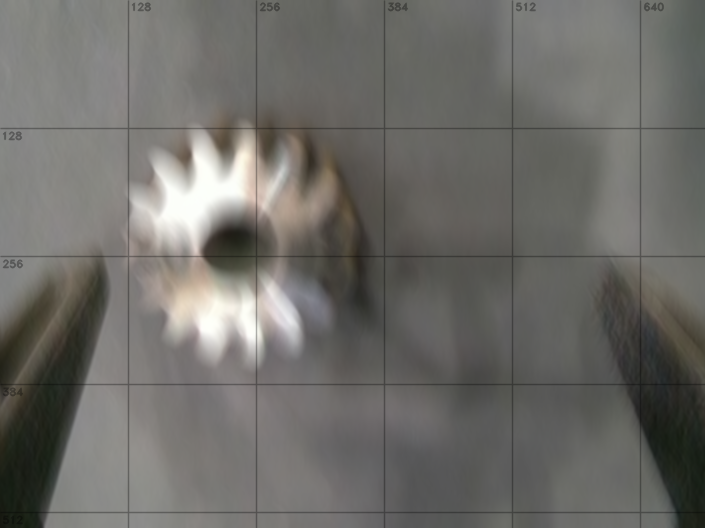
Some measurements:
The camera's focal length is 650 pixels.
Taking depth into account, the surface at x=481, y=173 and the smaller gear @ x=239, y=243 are 5.6 centimetres apart.
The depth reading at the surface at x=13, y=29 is 13.1 centimetres.
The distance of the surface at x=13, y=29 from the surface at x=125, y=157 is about 3.4 centimetres.
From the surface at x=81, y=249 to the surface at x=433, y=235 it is 8.2 centimetres.
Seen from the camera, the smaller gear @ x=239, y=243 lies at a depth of 12.8 centimetres.
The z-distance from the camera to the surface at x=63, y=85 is 13.5 centimetres.
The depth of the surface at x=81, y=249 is 14.7 centimetres.
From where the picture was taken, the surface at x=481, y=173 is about 14.6 centimetres away.
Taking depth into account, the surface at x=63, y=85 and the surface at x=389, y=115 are 7.0 centimetres apart.
